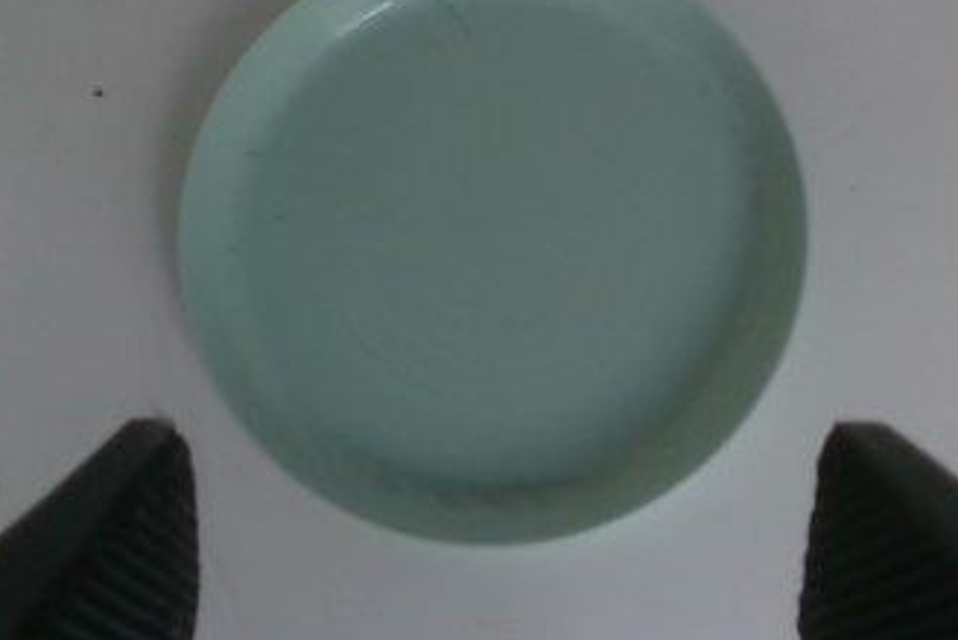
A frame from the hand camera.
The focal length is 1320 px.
How far to the left or right of where the gripper is pointing is the pale mint green bowl at 492,232 in cm? Right: 1.3 cm
How far forward along the gripper's pointing direction does the pale mint green bowl at 492,232 sit relative to the gripper's fingertips in cm? 26.5 cm
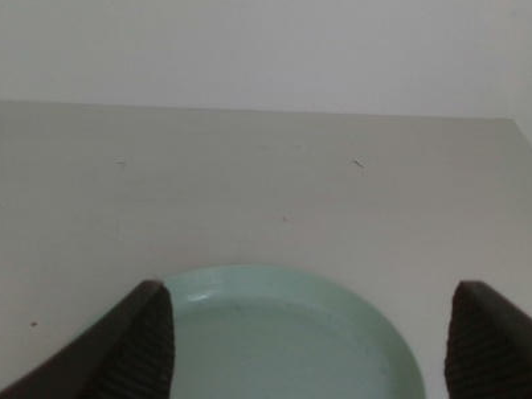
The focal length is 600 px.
How far to the left or right of where the gripper is pointing is the pale mint green bowl at 281,338 in cm? Left: 0.7 cm
How far forward along the gripper's pointing direction does the pale mint green bowl at 281,338 sit relative to the gripper's fingertips in cm? 18.5 cm
